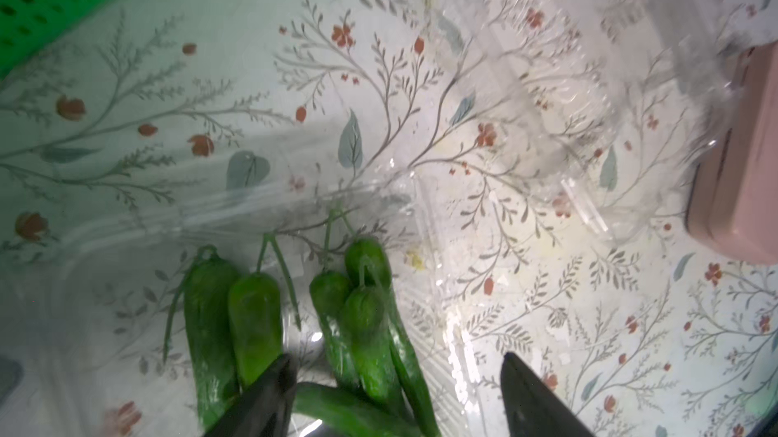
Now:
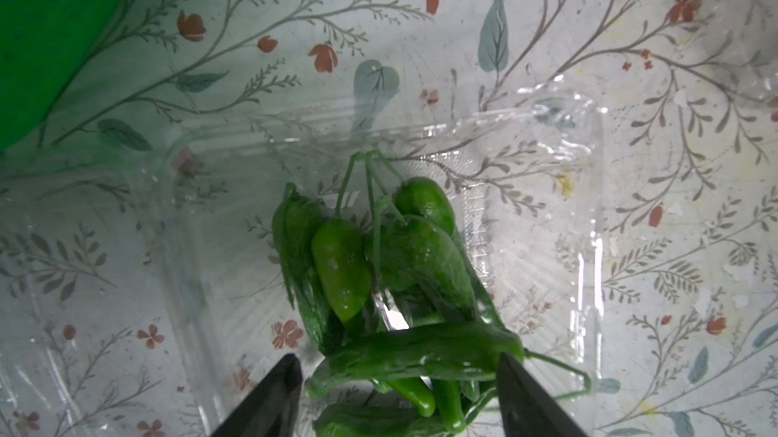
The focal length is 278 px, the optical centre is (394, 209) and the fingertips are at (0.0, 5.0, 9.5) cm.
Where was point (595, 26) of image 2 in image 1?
[426, 143]
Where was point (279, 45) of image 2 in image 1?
[159, 131]
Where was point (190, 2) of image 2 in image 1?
[75, 89]
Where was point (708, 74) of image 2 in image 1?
[509, 181]
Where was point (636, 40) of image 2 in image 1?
[456, 155]
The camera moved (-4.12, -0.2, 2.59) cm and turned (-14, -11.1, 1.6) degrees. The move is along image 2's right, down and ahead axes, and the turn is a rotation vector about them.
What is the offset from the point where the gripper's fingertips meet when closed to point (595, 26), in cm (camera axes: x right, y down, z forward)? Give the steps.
Match in image 1: (426, 143)
Lens distortion: small
Corrected for the turn = (426, 143) rotated by (14, 11.1, -1.6) degrees = (486, 58)
Disparity in x = 486 - 595 = -109 px
Pixels from centre = 486 - 394 = 92 px
Depth = (focal length * move right - pixels from centre * move ahead) / disparity = (278 * (-4.12) - 92 * 2.59) / (-109) = (-1145.36 - 238.28) / (-109) = -1383.64 / (-109) = 12.7 cm
Right of the camera ~ 9.2 cm
Down from the camera ~ -7.8 cm
From the fingertips = (right, down, depth) - fingertips = (9.2, -7.8, 12.7) - (0.0, 5.0, 9.5) = (9.2, -12.8, 3.2) cm
Between the fingers? no
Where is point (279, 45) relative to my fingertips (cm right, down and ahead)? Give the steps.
Match in image 1: (159, 131)
Lens distortion: small
Corrected for the turn = (159, 131) rotated by (14, 11.1, -1.6) degrees = (220, 73)
Disparity in x = 220 - 279 = -59 px
Pixels from centre = 220 - 394 = -174 px
Depth = (focal length * move right - pixels from centre * move ahead) / disparity = (278 * (-4.12) - (-174) * 2.59) / (-59) = (-1145.36 - (-450.66)) / (-59) = -694.7 / (-59) = 11.8 cm
Right of the camera ~ -4.9 cm
Down from the camera ~ -6.6 cm
From the fingertips = (right, down, depth) - fingertips = (-4.9, -6.6, 11.8) - (0.0, 5.0, 9.5) = (-4.9, -11.6, 2.3) cm
Between the fingers? no
